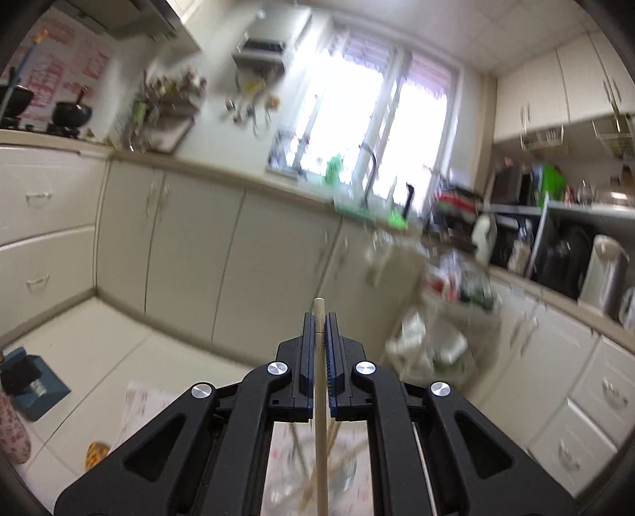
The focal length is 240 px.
From the viewpoint, the spot at (176, 248) is farther than the spot at (305, 359) by approximately 800 millimeters.
The distance between the lens and the spot at (275, 140) is 1348 millimeters.
From where the picture was taken, the spot at (500, 131) is about 1179 millimeters away.
In this image, the depth of the spot at (289, 160) is roughly 1441 millimeters.
Measured from the camera, the spot at (167, 322) is 965 millimeters away.
The camera's distance to the spot at (144, 323) comes out to 965 millimeters.
